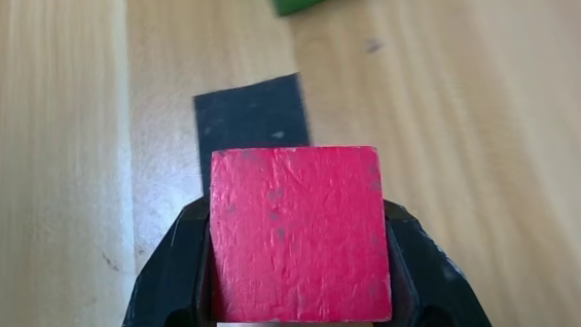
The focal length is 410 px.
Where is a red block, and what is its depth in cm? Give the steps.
Position in the image: (296, 233)
Edges: (296, 147), (302, 322)
Span in the image = √((302 − 296)² + (322 − 147)²) = 175 px
Real span ≈ 4.4 cm
Distance = focal length × real span ÷ span in the image = 410 × 4.4 ÷ 175 = 10.3 cm
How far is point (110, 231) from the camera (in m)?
0.17
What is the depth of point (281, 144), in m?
0.17
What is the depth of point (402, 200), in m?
0.15
